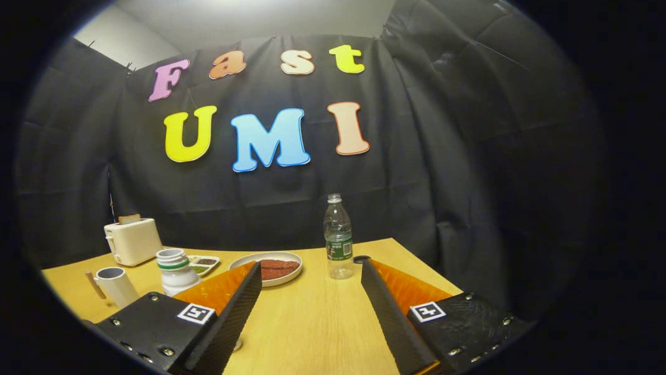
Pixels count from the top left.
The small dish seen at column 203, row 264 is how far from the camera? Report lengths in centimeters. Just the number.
47.8
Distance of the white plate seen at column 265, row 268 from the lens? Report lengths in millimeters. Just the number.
487
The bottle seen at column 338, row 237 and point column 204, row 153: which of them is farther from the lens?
point column 204, row 153
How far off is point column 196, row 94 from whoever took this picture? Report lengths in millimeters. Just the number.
804
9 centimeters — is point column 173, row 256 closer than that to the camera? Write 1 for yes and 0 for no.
0
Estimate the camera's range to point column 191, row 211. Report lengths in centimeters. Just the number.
78.2
